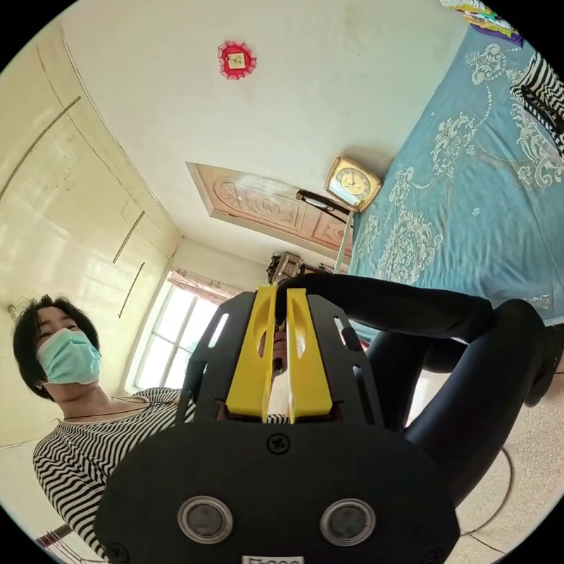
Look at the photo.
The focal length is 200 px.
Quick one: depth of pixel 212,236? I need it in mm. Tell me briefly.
Pixel 212,236 sits 3625 millimeters from the camera.
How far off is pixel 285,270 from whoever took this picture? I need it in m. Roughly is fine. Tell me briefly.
Seen from the camera, pixel 285,270 lies at a depth of 3.07 meters.
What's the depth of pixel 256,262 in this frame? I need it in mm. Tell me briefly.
The distance from the camera to pixel 256,262 is 3937 millimeters.
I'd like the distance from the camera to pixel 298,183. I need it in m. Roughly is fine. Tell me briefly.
The distance between the lens and pixel 298,183 is 1.77 meters.
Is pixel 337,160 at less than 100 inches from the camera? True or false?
true
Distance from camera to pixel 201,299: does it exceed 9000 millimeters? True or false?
false
